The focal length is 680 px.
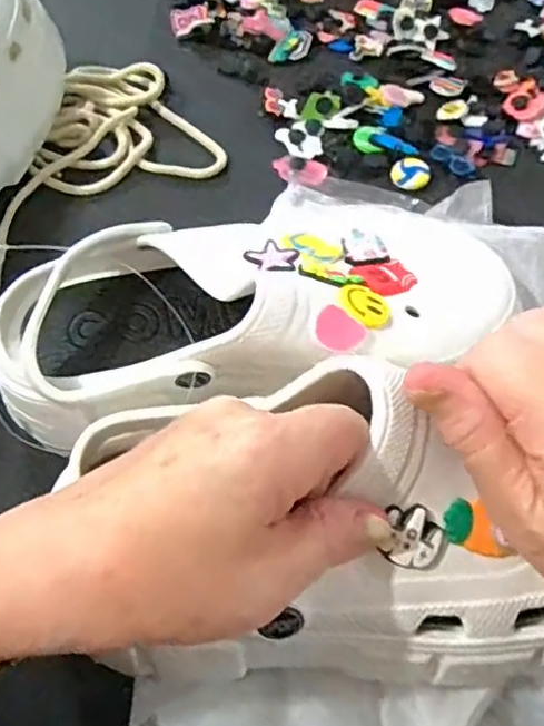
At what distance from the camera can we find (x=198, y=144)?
462 millimetres

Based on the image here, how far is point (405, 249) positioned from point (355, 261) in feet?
0.089

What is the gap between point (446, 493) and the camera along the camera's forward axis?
9.95 inches

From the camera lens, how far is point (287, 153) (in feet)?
1.516

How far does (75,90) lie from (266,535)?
1.310 feet

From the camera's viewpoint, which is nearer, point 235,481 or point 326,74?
point 235,481

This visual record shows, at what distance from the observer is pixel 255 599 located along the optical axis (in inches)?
7.96

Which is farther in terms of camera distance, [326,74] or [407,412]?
[326,74]

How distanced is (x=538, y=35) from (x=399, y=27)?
0.102 m

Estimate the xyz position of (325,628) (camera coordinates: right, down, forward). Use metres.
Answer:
(0.017, 0.093, 0.250)

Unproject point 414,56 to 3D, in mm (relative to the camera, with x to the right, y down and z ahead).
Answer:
(105, -232, 516)

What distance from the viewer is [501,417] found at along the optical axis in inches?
8.94

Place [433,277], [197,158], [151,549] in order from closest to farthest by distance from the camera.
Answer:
1. [151,549]
2. [433,277]
3. [197,158]

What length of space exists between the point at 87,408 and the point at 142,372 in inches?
1.08

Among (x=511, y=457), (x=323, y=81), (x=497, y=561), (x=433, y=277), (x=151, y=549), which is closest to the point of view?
(x=151, y=549)

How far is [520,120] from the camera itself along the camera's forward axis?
482 millimetres

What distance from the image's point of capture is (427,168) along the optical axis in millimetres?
456

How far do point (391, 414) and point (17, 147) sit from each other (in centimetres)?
30.9

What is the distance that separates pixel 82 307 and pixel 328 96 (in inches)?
10.24

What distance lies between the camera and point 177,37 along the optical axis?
1.720ft

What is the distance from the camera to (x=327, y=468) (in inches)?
8.63

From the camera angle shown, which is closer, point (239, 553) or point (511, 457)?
point (239, 553)

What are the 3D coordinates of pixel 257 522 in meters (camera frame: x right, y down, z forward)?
(-0.005, 0.045, 0.198)
